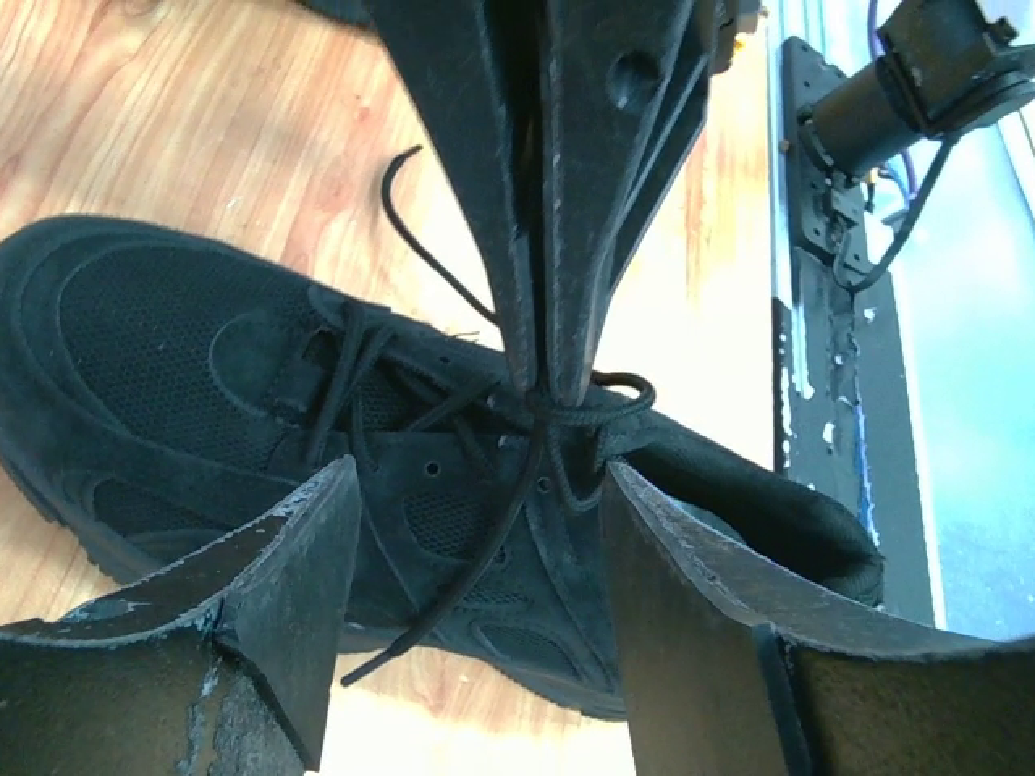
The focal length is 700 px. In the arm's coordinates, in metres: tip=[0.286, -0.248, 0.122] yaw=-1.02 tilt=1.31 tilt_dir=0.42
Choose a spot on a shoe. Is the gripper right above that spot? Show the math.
Shoe: pixel (180, 372)
Where the gripper would land: (407, 515)
Offset right in the image ≈ -0.060 m
Offset up in the image ≈ 0.030 m
Image right, in the arm's axes = (cos(yaw), sin(yaw)) = (cos(-1.02), sin(-1.02)) = (0.523, -0.852)
Image up, in the arm's axes = (-sin(yaw), cos(yaw)) = (0.852, 0.523)
Move = offset right · image right + offset up · image up = -0.060 · (0.523, -0.852) + 0.030 · (0.852, 0.523) = (-0.006, 0.067) m
Target = tip + move = (0.286, -0.248) + (-0.006, 0.067) = (0.280, -0.181) m
Distance to move = √((-0.006)² + 0.067²) = 0.067 m
Lined up (within 0.02 m)? 0.067 ≥ 0.02, so no
